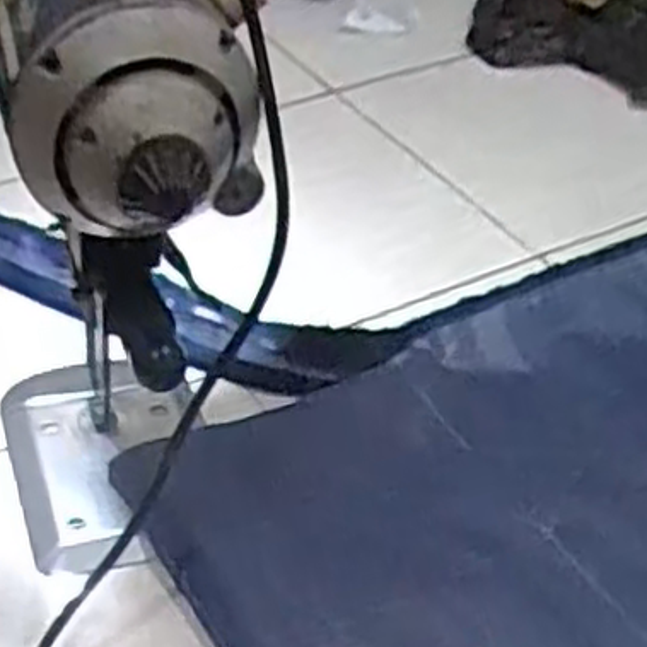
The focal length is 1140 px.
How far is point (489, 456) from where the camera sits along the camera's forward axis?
1026 millimetres

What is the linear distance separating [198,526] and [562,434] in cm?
34.4

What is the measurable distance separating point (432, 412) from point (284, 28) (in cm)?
76.7

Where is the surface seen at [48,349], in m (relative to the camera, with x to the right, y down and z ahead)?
(-0.267, 0.024, 1.102)

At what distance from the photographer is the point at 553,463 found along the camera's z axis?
3.353 feet

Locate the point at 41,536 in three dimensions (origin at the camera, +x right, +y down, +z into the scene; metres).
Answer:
(-0.235, 0.177, 0.927)

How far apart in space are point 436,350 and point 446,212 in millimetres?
339

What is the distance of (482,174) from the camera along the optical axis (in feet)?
5.071

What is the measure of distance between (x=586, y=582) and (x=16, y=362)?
0.560 m

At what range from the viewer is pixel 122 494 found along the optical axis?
0.962 meters

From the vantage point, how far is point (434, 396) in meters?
1.078

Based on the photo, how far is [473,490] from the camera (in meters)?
0.989

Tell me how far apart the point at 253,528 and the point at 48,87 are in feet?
1.342

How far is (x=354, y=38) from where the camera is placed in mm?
1692

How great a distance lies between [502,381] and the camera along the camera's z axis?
1095 millimetres

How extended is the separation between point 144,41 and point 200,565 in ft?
1.408

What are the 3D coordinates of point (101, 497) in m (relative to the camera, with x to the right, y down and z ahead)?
(-0.192, 0.149, 0.969)

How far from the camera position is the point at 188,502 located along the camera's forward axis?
0.944 m
